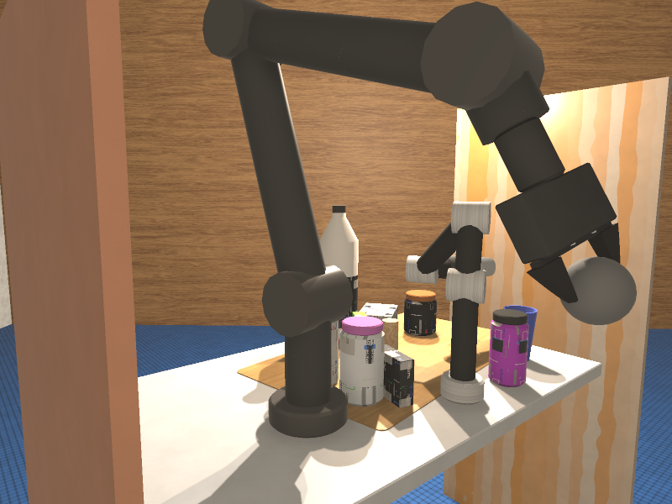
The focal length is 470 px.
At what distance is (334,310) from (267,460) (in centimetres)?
21.5

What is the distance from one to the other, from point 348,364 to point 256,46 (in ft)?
1.623

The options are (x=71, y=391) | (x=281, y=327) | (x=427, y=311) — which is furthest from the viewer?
(x=427, y=311)

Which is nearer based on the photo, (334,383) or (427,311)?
(334,383)

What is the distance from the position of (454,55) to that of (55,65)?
345 millimetres

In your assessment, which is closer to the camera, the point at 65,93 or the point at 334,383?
the point at 65,93

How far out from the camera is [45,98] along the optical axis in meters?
0.423

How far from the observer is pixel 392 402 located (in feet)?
2.537

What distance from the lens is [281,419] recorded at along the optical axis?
2.194ft

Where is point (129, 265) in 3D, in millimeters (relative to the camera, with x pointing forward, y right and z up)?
(335, -146, -9)

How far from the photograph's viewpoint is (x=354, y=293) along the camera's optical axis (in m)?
1.063

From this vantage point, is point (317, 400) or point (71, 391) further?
point (317, 400)

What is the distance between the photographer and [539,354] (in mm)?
1019

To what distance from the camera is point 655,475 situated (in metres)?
1.704

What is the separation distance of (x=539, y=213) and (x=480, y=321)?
3.480ft

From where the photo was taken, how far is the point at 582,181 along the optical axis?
18.39 inches

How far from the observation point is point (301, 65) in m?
0.635

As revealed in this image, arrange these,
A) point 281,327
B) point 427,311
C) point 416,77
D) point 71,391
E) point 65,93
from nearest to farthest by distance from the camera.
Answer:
point 65,93 → point 71,391 → point 416,77 → point 281,327 → point 427,311

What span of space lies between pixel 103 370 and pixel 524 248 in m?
0.371

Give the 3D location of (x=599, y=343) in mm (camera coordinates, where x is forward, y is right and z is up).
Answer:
(1178, 654, -226)

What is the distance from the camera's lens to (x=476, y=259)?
30.14 inches

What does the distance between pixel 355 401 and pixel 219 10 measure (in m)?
0.621

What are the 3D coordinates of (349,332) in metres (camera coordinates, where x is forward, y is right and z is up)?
(0.752, 0.021, -0.127)
